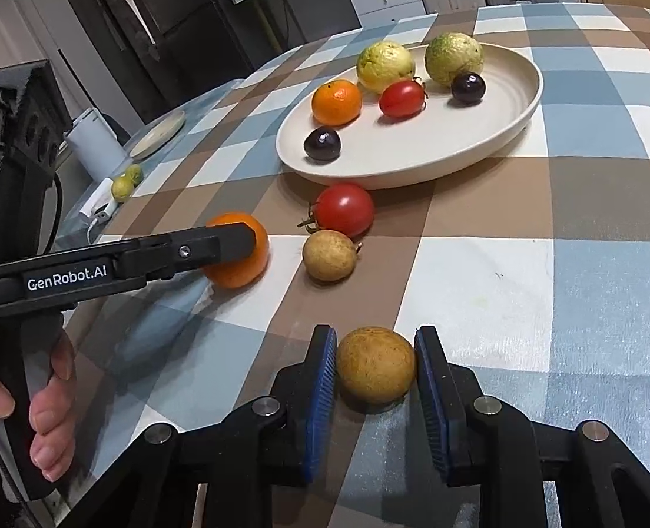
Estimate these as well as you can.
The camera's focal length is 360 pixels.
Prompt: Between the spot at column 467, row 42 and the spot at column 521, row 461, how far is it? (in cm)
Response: Around 25.5 cm, point to point.

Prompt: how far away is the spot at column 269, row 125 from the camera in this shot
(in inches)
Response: Looks like 13.6 in.

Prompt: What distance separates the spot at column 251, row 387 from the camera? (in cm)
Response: About 15.3 cm from the camera.

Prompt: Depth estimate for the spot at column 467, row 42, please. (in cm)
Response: About 20.6 cm from the camera.

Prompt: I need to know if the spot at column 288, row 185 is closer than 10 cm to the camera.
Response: No.

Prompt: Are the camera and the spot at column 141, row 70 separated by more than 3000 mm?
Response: No.

